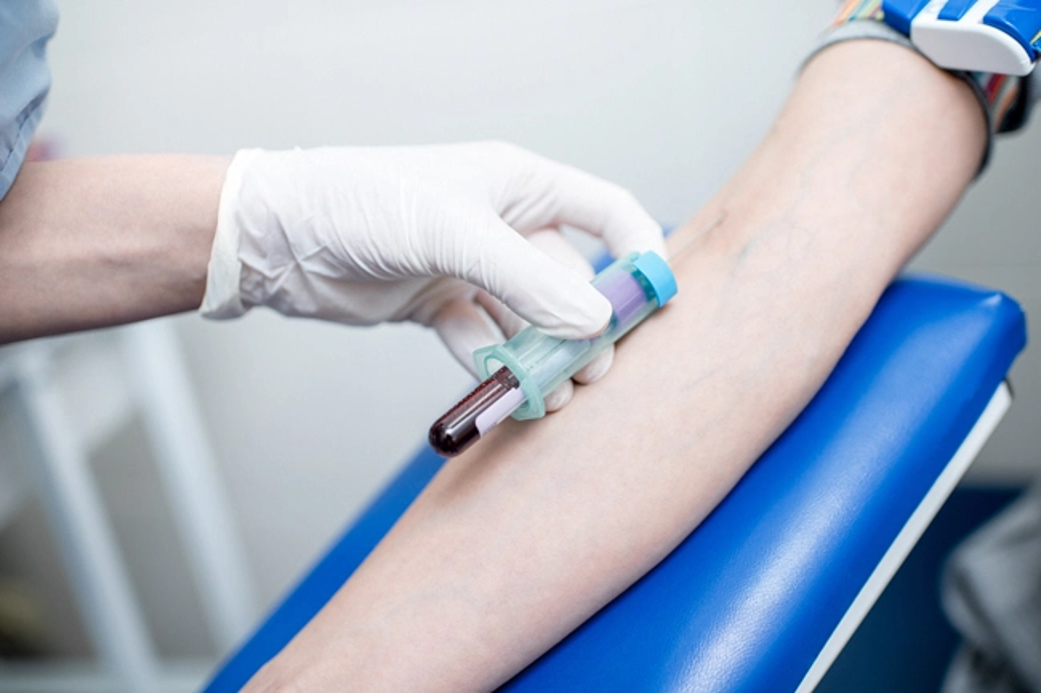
depth to the blood collection tube at (x=551, y=357):
0.34m
the white latex glove at (x=422, y=242) to the blood collection tube at (x=551, y=357) dist:
0.06m
measured depth of the white latex glove at (x=422, y=242):
0.36m
the spot at pixel (x=127, y=234) z-depth:
0.38m
est. distance the spot at pixel (x=34, y=280) to the spot at pixel (x=127, y=234):
0.04m
